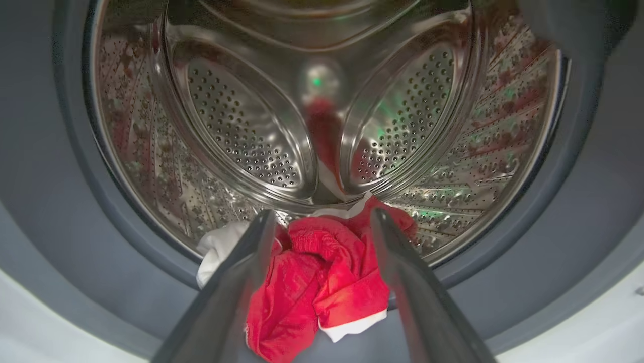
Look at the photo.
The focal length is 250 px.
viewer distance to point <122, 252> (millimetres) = 185
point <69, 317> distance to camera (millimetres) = 137
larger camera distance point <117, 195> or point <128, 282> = point <117, 195>
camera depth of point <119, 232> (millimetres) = 191
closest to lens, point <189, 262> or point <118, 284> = point <118, 284>
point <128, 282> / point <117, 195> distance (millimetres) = 80
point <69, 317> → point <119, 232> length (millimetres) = 70
